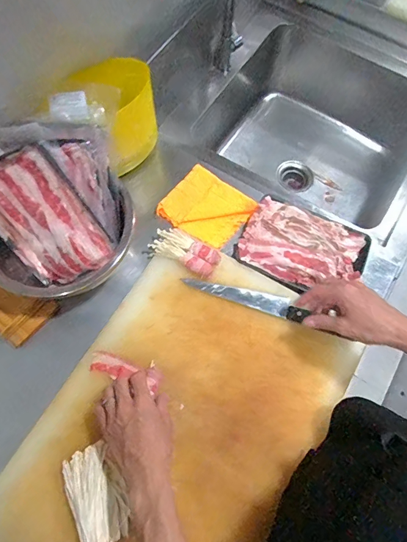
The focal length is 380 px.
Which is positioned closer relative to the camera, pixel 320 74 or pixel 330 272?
pixel 330 272

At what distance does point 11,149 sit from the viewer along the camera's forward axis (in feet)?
1.790

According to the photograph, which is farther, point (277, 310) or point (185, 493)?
point (277, 310)

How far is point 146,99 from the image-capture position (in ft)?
2.270

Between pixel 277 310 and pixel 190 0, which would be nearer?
pixel 277 310

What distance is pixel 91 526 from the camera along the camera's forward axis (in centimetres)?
49.7

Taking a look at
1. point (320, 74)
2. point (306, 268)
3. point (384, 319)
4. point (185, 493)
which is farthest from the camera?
point (320, 74)

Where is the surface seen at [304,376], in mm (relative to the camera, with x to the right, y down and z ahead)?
(164, 172, 615)

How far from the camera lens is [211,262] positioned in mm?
666

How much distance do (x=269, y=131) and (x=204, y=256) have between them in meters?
0.697

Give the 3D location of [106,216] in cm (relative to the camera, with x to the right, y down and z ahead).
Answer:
(-16.1, -8.9, 62.8)

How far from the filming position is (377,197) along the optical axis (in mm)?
1180

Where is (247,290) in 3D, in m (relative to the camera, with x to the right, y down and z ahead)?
(0.077, 0.034, 0.673)

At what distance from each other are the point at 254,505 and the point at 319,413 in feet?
0.545

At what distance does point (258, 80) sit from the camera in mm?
1219

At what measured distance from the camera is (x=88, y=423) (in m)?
0.591

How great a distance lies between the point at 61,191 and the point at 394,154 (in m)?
1.042

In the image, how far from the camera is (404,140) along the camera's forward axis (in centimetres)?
115.0

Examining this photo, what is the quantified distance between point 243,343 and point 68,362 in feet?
1.334

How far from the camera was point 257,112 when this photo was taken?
47.81 inches

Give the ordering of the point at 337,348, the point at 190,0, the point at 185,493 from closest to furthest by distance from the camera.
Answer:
the point at 185,493 → the point at 337,348 → the point at 190,0

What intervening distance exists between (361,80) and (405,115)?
15.9 centimetres

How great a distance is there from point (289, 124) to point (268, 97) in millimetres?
141
